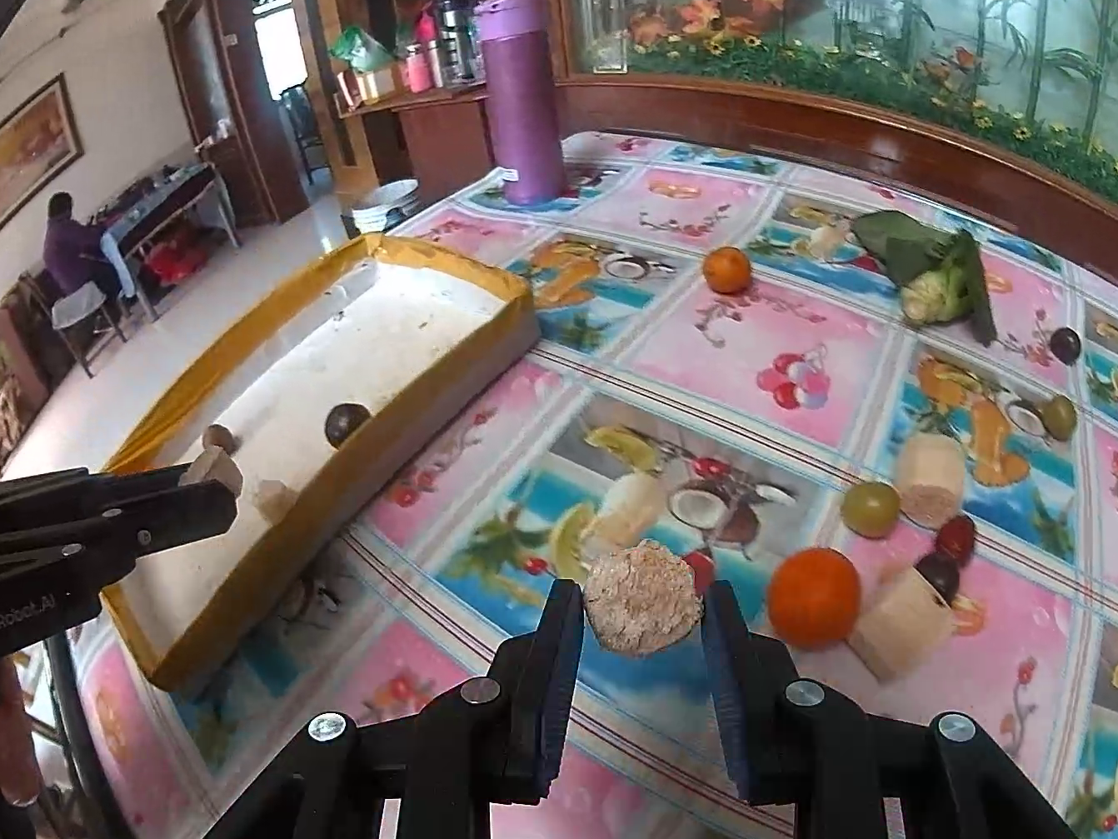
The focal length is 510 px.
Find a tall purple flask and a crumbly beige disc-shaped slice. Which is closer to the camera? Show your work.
Tall purple flask: at (526, 122), depth ≈ 38.0 cm
Crumbly beige disc-shaped slice: at (641, 603), depth ≈ 11.5 cm
Depths: 11.5 < 38.0
Answer: crumbly beige disc-shaped slice
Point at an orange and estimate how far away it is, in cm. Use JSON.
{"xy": [813, 596], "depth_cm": 15.9}
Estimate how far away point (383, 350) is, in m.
0.300
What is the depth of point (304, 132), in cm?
292.6
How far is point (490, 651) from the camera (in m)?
0.181
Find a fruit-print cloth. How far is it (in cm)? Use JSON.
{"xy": [670, 412], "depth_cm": 25.3}
